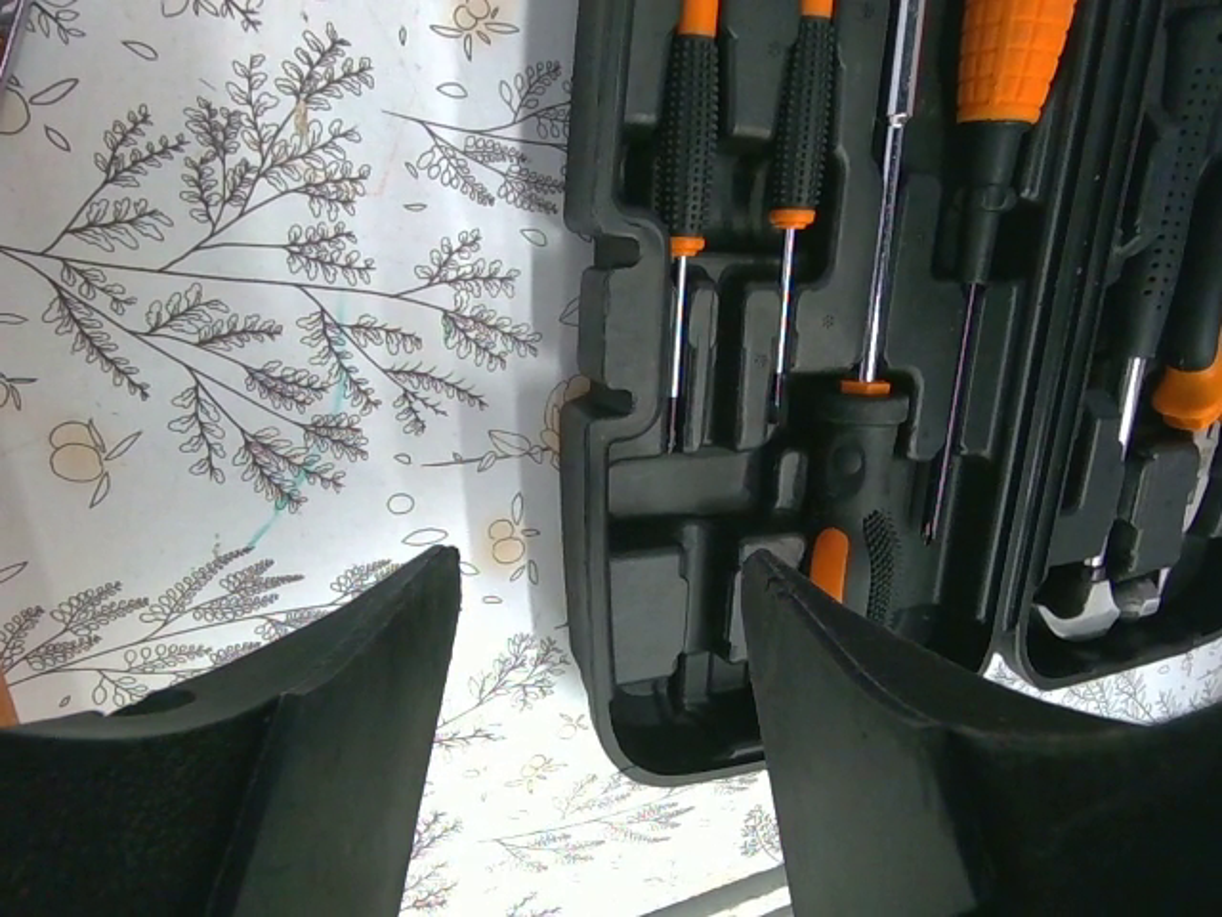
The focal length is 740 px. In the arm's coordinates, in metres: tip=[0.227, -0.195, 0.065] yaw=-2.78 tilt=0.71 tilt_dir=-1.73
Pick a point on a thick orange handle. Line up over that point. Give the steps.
Thick orange handle: pixel (1012, 48)
Where the gripper would land: (515, 484)
Error right in the image ≈ 0.123 m
Error up in the image ≈ 0.111 m
Image right, in the arm's axes = (cos(yaw), sin(yaw)) = (cos(-2.78), sin(-2.78)) = (-0.935, -0.354)
Image up, in the arm's axes = (-sin(yaw), cos(yaw)) = (0.354, -0.935)
Move = error right × image right + error up × image up = 0.123 × (-0.935, -0.354) + 0.111 × (0.354, -0.935) = (-0.076, -0.147) m
Target = tip + move = (0.227, -0.195) + (-0.076, -0.147) = (0.151, -0.342) m
Length of the move = √((-0.076)² + (-0.147)²) = 0.165 m
Lined up before moving (within 0.02 m)? 0.165 ≥ 0.02, so no
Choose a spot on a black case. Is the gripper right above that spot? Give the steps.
Black case: pixel (663, 526)
Where the gripper would land: (515, 484)
Error right in the image ≈ 0.036 m
Error up in the image ≈ -0.012 m
Image right, in the arm's axes = (cos(yaw), sin(yaw)) = (cos(-2.78), sin(-2.78)) = (-0.935, -0.354)
Image up, in the arm's axes = (-sin(yaw), cos(yaw)) = (0.354, -0.935)
Move = error right × image right + error up × image up = 0.036 × (-0.935, -0.354) + (-0.012) × (0.354, -0.935) = (-0.038, -0.002) m
Target = tip + move = (0.227, -0.195) + (-0.038, -0.002) = (0.189, -0.197) m
Length of the move = √((-0.038)² + (-0.002)²) = 0.038 m
Lined up (within 0.02 m)? 0.038 ≥ 0.02, so no
